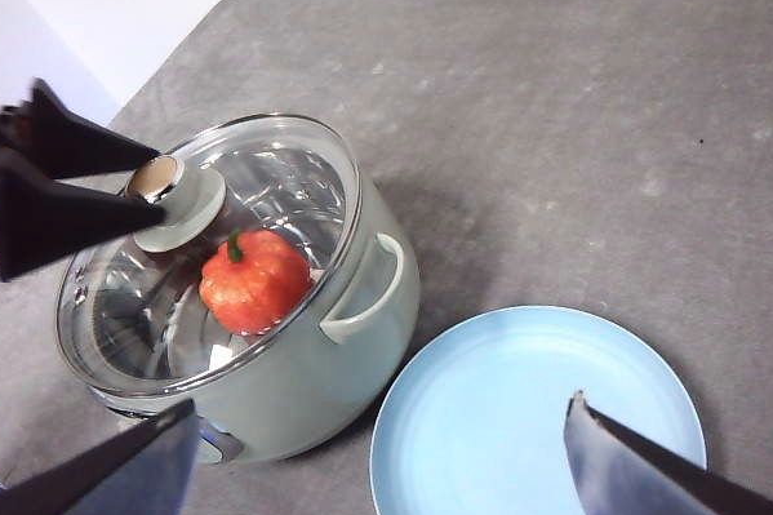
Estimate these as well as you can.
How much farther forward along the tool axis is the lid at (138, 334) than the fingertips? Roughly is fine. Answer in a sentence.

Moving straight along its axis, the tool tip reaches the level of the lid at (138, 334) after 0.27 m.

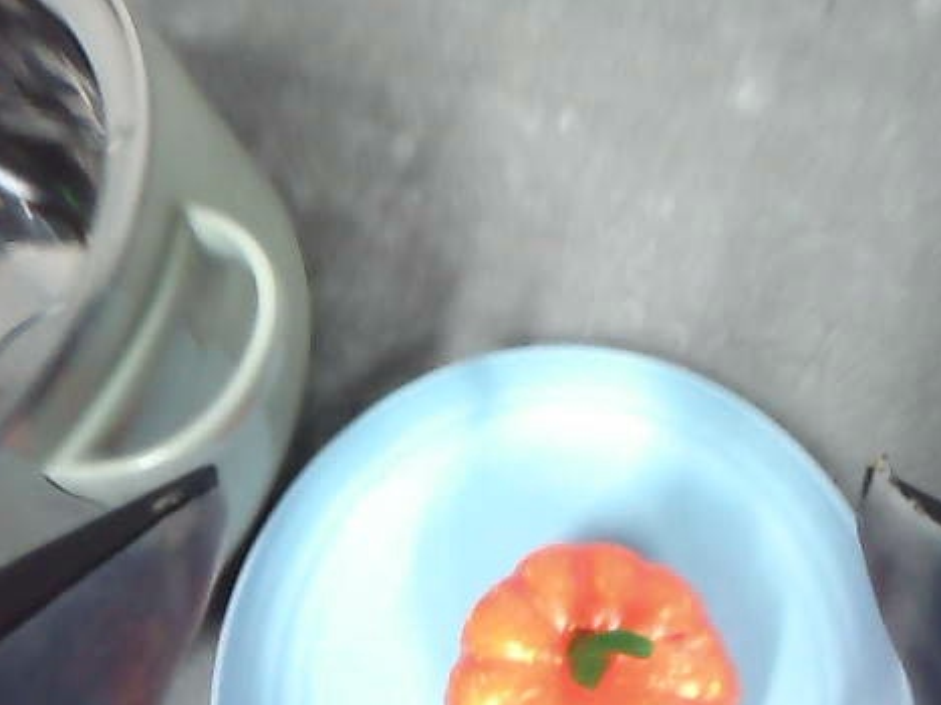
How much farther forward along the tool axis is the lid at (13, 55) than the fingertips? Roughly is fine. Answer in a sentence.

Moving straight along its axis, the tool tip reaches the level of the lid at (13, 55) after 0.18 m.

